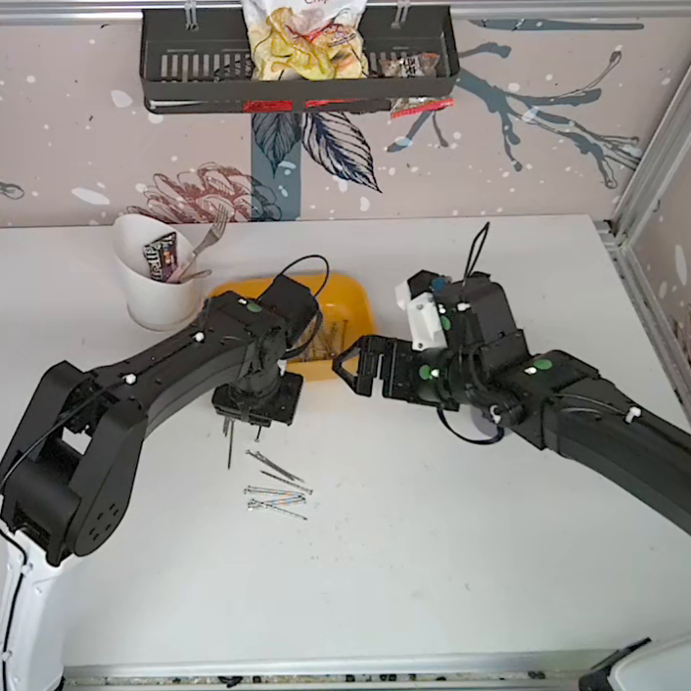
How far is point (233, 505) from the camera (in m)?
0.927
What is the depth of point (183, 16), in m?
0.929
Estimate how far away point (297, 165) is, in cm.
120.9
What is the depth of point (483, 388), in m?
0.654
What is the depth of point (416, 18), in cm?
94.2
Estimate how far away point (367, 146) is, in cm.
118.4
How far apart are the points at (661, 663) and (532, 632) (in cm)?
25.6
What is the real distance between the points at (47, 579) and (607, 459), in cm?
45.3
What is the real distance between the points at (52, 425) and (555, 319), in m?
0.846
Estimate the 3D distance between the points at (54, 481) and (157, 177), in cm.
75.6
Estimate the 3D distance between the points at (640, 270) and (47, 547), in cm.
110.5
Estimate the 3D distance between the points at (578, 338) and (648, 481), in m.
0.610
